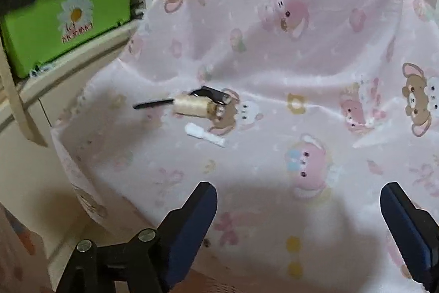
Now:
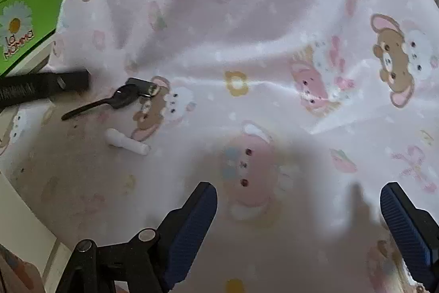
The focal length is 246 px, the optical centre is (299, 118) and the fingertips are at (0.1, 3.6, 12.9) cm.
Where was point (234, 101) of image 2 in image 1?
[294, 117]
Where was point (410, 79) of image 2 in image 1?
[428, 115]
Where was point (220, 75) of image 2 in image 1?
[284, 96]
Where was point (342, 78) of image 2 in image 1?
[377, 110]
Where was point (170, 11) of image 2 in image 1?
[252, 39]
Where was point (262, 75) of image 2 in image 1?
[317, 100]
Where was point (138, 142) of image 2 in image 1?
[218, 136]
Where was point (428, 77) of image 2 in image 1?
out of view
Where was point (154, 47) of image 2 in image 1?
[230, 64]
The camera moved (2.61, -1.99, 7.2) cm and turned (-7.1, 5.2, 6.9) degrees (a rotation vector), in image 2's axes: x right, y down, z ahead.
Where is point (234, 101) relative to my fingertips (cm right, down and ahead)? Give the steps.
In image 1: (294, 117)
Lens distortion: small
Corrected for the turn = (294, 117) rotated by (7.1, -5.2, -6.9) degrees = (270, 88)
Shift in x = 270 - 234 = 36 px
Pixels from centre = 270 - 299 = -29 px
Depth = (focal length × move right - pixels from centre × move ahead) / shift = (246 × 2.61 - (-29) × 7.2) / 36 = (642.06 - (-208.8)) / 36 = 850.86 / 36 = 23.6 cm
Right of the camera = (x - centre x) × depth / focal length = (234 - 299) × 23.6 / 246 = -6.2 cm
Down from the camera = (y - centre y) × depth / focal length = (101 - 118) × 23.6 / 246 = -1.6 cm
Offset = (right, down, depth) - fingertips = (-6.2, -1.6, 23.6) - (0.1, 3.6, 12.9) = (-6.3, -5.2, 10.7) cm
If I closed now, would that point be between the fingertips? no
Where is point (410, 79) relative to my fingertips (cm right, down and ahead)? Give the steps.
In image 1: (428, 115)
Lens distortion: too large to triangulate
Estimated depth ≈ 23.8 cm
Right of the camera ≈ 11.7 cm
Down from the camera ≈ -4.2 cm
Offset = (right, down, depth) - fingertips = (11.7, -4.2, 23.8) - (0.1, 3.6, 12.9) = (11.6, -7.8, 10.9) cm
If I closed now, would that point be between the fingertips? no
